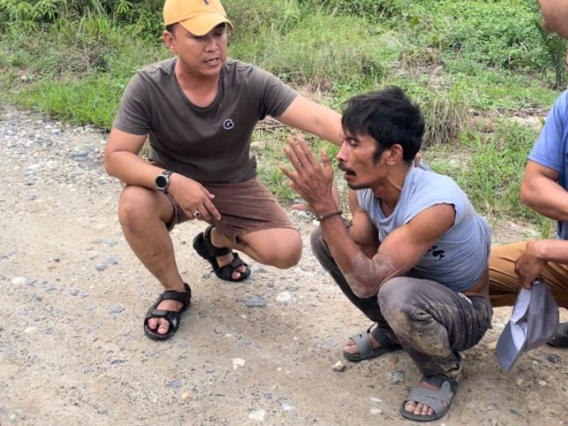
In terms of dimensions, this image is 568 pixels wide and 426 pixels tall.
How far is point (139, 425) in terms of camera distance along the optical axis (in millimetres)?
3173

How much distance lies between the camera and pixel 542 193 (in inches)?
126

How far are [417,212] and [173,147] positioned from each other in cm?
145

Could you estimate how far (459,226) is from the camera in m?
3.08

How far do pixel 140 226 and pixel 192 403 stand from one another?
90 centimetres

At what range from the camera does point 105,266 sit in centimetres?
447

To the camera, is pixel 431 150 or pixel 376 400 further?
pixel 431 150

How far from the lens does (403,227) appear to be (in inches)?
117

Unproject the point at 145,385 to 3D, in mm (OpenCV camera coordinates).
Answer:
(-602, 754, 3414)

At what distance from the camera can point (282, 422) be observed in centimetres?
315

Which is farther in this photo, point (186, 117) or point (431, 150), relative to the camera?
point (431, 150)

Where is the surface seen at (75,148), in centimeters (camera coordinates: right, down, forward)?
(-165, -51, 623)

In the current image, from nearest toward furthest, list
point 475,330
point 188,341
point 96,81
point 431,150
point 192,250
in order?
point 475,330, point 188,341, point 192,250, point 431,150, point 96,81

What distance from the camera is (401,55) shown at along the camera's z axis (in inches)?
294

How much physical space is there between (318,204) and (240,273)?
135 centimetres

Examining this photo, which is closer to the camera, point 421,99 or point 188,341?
point 188,341

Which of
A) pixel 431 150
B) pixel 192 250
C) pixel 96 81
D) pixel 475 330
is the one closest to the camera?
pixel 475 330

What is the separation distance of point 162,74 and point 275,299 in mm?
1279

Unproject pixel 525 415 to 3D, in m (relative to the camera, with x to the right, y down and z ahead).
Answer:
(0.97, 0.81, 3.10)

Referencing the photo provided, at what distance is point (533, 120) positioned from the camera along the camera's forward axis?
5952 millimetres

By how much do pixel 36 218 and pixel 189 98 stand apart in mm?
1814

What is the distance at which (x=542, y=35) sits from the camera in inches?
265

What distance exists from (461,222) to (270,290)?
1.40 metres
